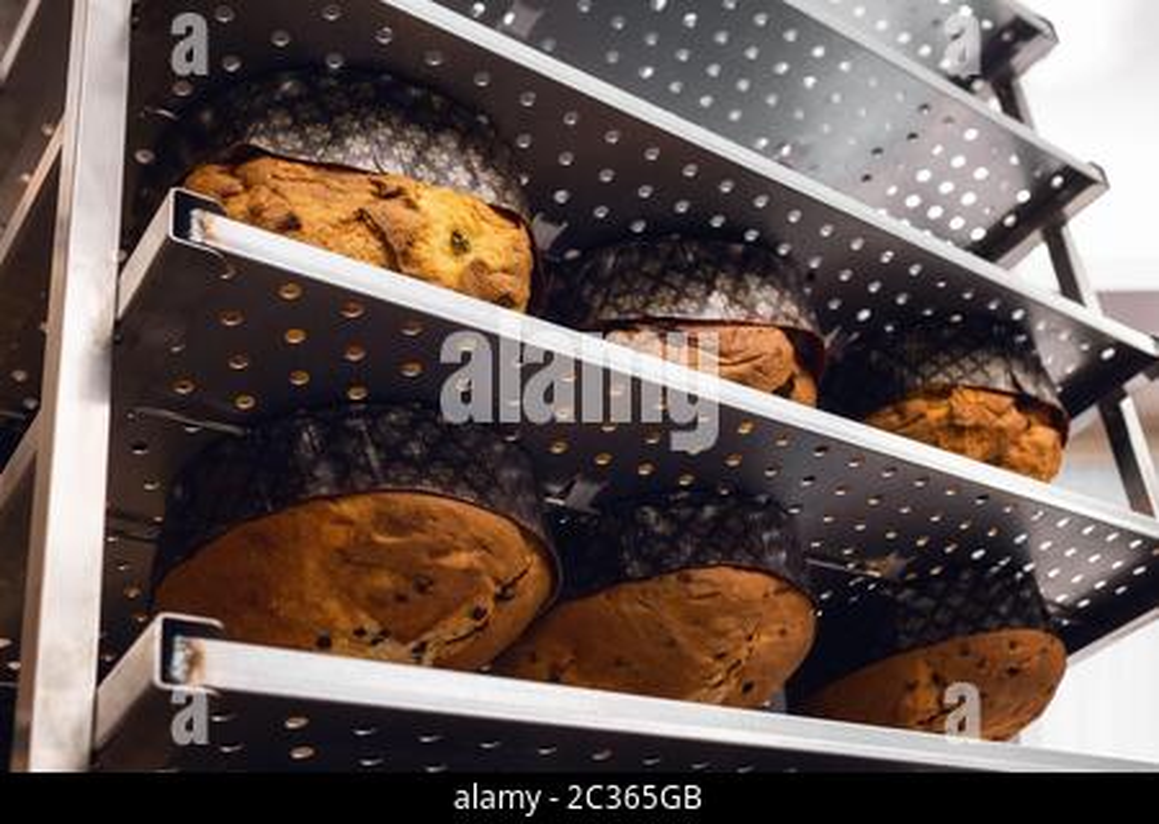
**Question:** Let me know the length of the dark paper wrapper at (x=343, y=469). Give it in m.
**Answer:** 0.19 metres

